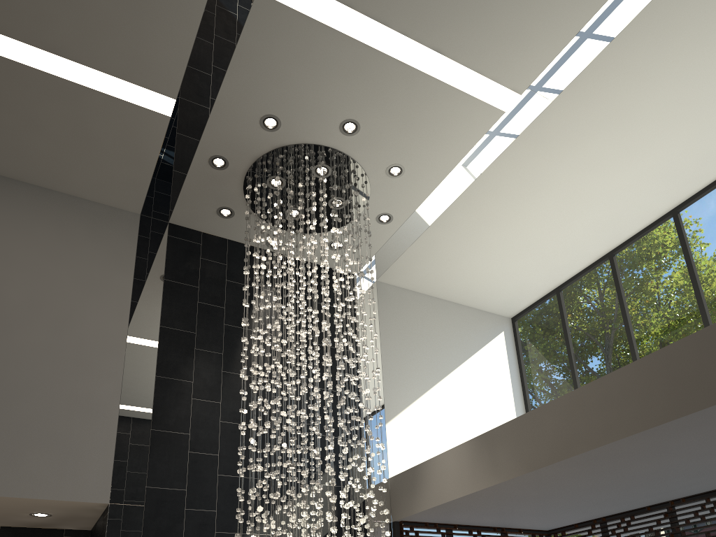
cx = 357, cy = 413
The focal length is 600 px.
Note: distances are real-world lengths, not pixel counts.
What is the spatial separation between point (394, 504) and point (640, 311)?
3608 millimetres

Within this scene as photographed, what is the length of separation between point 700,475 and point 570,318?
3154mm

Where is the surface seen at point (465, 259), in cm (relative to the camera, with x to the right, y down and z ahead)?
(133, -190, 746)

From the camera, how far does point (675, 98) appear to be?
17.5 ft

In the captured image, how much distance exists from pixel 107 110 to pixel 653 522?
6.64 meters

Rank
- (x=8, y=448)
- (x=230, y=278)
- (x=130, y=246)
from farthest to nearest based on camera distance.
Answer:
1. (x=230, y=278)
2. (x=130, y=246)
3. (x=8, y=448)

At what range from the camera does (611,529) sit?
22.3 ft

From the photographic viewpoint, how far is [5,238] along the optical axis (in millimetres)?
5658

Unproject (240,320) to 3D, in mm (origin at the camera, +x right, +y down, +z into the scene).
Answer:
(-1283, -1016, 6605)

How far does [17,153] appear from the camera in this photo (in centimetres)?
560

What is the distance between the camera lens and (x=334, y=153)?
5.76 metres

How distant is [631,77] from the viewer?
513 cm

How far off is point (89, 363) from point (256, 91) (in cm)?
284

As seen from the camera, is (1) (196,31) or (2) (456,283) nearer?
(1) (196,31)

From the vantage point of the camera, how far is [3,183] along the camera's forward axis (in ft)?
19.1

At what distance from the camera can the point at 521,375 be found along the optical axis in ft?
27.9

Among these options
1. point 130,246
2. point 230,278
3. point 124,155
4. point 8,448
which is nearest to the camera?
point 8,448

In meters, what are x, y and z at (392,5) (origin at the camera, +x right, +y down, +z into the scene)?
(0.26, -3.01, 4.46)

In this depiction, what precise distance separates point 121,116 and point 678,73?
15.7ft

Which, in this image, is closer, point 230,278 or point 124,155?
point 124,155

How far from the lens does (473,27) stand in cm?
465

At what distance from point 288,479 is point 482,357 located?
430 centimetres
